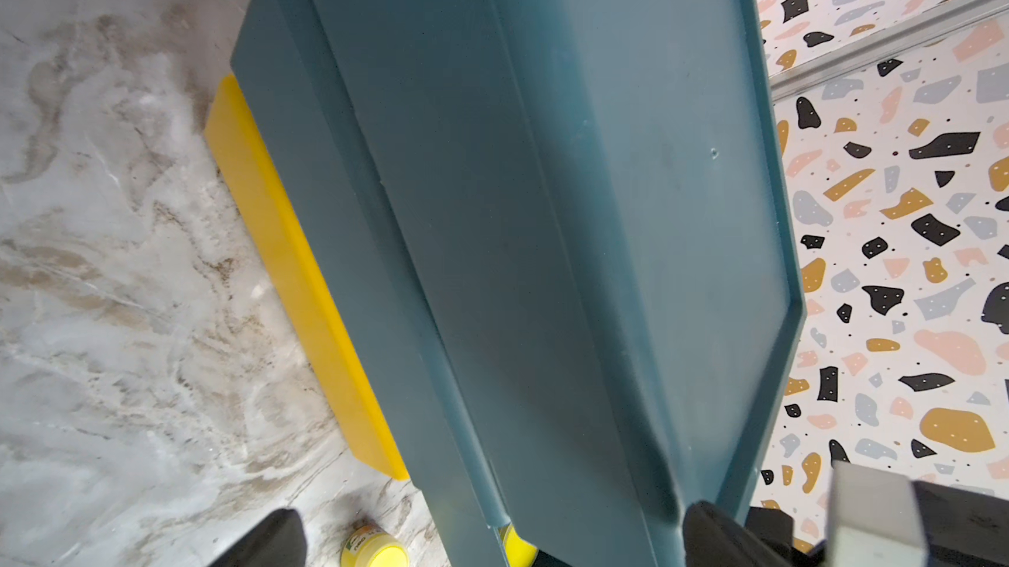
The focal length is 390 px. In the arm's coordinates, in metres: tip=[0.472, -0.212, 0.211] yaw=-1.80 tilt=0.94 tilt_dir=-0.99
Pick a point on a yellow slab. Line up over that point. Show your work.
Yellow slab: pixel (306, 286)
Where the gripper would land: (270, 432)
Offset right in the image ~ -0.006 m, ignoring height (the point only appears right of the landing spot because of the viewpoint)
Offset up in the image ~ 0.074 m
Image right, in the arm's axes = (cos(yaw), sin(yaw)) = (cos(-1.80), sin(-1.80)) = (-0.227, -0.974)
Image up, in the arm's axes = (-sin(yaw), cos(yaw)) = (0.974, -0.227)
Move = offset right * image right + offset up * image up = -0.006 * (-0.227, -0.974) + 0.074 * (0.974, -0.227) = (0.073, -0.011) m
New position = tip + move = (0.472, -0.212) + (0.073, -0.011) = (0.545, -0.223) m
Length of the move = sqrt(0.073**2 + (-0.011)**2) = 0.074 m
Lined up before moving (within 0.02 m)? 0.074 >= 0.02, so no
